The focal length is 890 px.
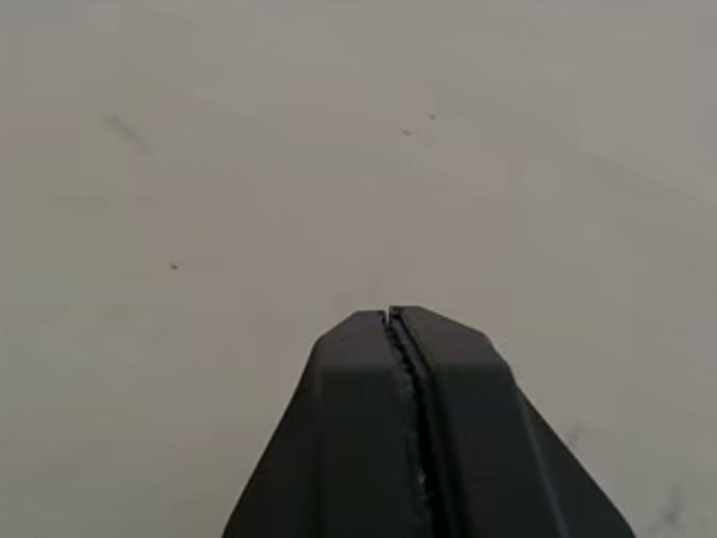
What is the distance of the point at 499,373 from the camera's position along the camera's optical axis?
0.250ft

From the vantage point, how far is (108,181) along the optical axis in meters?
0.205

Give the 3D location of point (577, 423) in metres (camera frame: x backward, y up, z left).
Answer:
(-0.179, -0.031, -0.043)

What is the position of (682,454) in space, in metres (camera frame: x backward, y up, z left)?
(-0.180, -0.037, -0.064)

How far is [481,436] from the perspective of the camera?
6.9cm

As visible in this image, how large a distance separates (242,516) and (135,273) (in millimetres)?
122

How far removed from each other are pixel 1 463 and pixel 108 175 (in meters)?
0.087

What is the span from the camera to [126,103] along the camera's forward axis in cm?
23.2

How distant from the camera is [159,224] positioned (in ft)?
0.645

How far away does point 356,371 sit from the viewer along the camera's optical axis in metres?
0.076

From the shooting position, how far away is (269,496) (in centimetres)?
6.7

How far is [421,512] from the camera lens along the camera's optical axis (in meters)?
0.064

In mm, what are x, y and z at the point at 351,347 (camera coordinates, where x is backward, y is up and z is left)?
(-83, -7, 1)

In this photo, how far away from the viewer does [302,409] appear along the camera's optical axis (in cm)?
7.5
